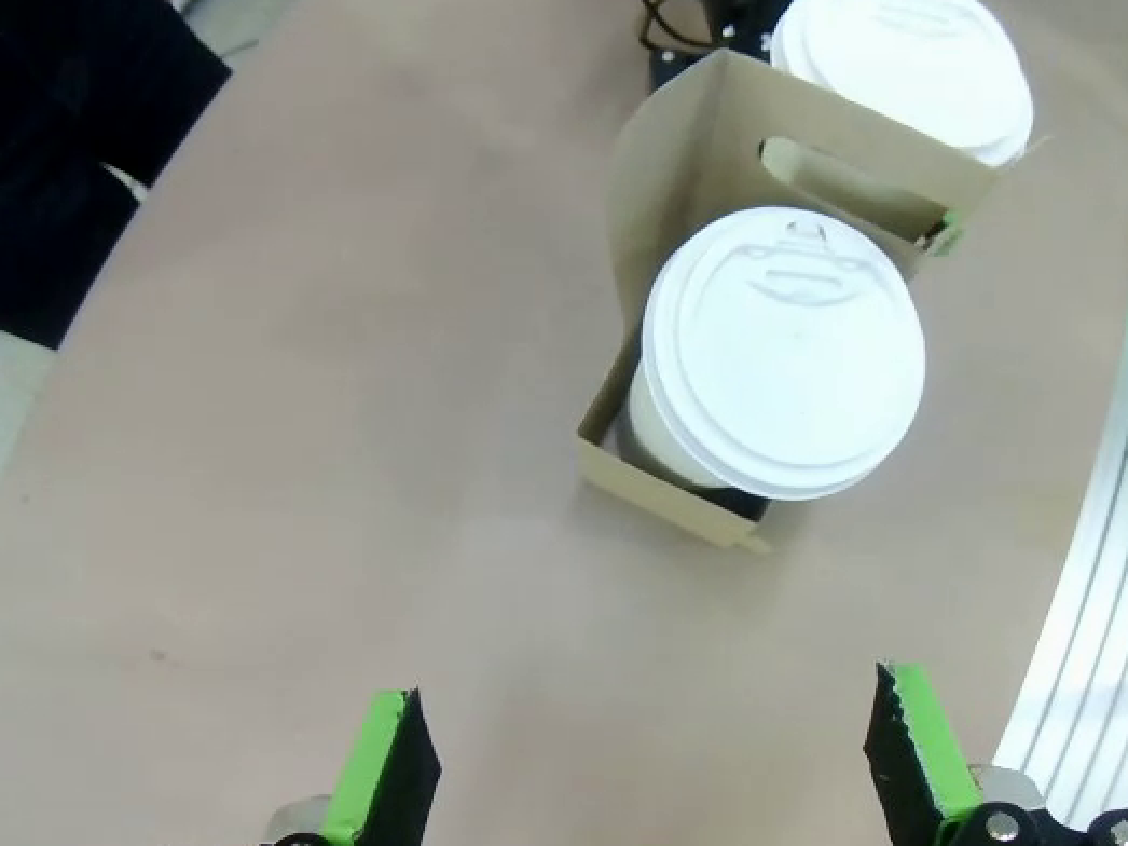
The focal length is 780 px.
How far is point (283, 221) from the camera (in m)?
0.416
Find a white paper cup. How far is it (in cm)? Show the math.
Pixel: (779, 378)
Edge pixels: (644, 328), (921, 382)
Size in the image = √((921 − 644)² + (382 − 328)²) = 282 px
Actual size ≈ 8.7 cm
Distance = focal length × actual size ÷ size in the image = 780 × 8.7 ÷ 282 = 24.1 cm
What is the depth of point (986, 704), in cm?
38.0
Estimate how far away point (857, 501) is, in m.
0.397
